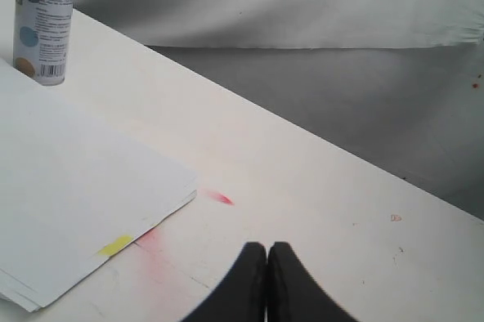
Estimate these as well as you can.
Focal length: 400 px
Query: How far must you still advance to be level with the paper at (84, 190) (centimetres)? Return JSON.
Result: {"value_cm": 25.2}
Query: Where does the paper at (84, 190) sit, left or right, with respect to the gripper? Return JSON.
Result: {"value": "left"}
